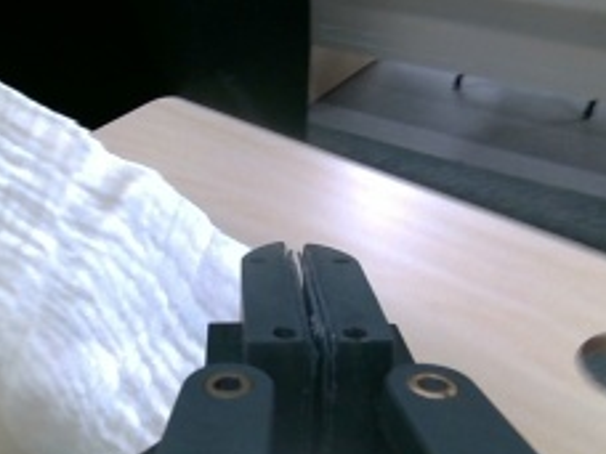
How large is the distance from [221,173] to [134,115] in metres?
0.189

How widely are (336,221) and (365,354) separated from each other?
0.398 meters

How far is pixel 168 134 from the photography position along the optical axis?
0.622m

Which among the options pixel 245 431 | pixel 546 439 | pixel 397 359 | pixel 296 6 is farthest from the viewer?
pixel 296 6

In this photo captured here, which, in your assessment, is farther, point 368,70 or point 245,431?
point 368,70

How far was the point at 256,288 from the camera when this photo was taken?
0.091m

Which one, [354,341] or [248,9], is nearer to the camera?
[354,341]

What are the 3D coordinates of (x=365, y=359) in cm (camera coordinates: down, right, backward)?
(1.8, 0.8, -7.8)

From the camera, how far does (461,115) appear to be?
1.935m

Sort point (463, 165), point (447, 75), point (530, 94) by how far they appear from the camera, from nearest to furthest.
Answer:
point (463, 165)
point (530, 94)
point (447, 75)

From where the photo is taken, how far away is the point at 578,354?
354mm

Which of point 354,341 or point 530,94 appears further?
point 530,94

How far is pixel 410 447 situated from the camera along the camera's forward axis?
63mm

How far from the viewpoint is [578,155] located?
1.684 metres

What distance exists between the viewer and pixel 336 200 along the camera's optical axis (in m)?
0.497

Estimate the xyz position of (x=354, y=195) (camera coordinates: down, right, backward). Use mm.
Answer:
(-27, 42, -501)

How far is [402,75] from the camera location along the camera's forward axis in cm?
220.3

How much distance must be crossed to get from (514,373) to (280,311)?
0.983 ft

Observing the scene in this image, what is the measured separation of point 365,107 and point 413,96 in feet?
0.564

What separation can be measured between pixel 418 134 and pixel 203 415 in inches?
73.55

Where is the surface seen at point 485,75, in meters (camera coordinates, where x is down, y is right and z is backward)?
(-0.388, 0.462, -1.561)

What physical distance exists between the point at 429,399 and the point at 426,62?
168.6cm

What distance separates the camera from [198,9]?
1.107 meters
